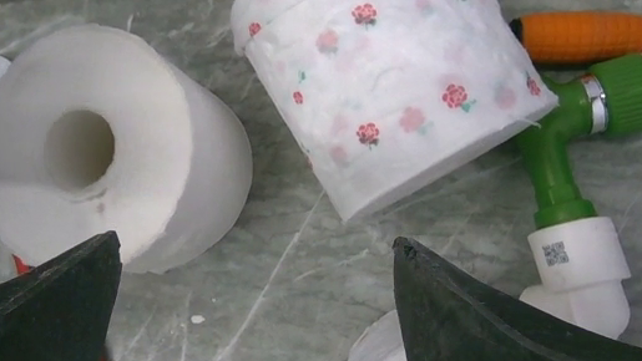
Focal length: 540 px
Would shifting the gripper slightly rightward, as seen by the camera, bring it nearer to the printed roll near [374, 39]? yes
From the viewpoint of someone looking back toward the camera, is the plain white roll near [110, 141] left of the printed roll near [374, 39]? no
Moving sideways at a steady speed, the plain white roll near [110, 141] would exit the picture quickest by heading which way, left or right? left
